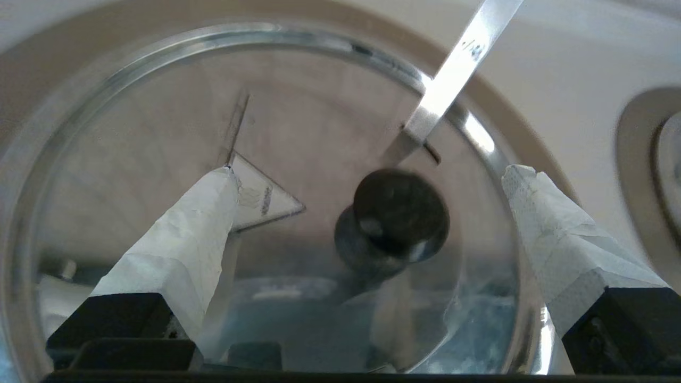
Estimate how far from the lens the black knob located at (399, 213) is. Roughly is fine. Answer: Approximately 14 cm.
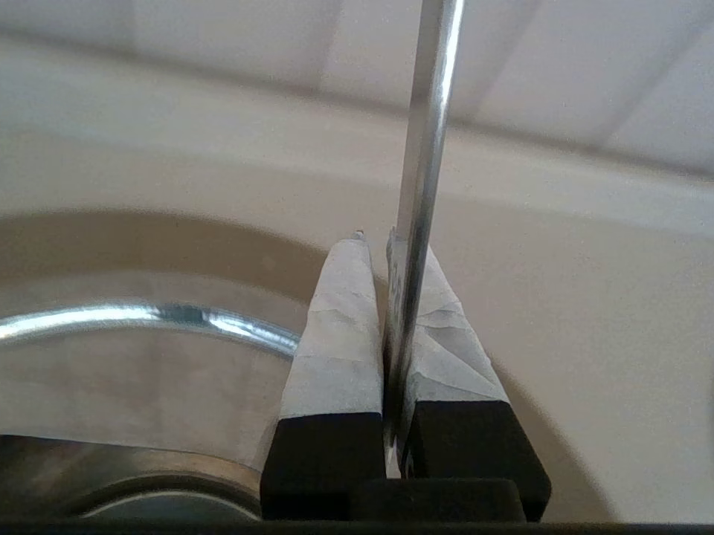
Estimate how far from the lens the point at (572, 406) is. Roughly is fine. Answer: Approximately 20 cm.
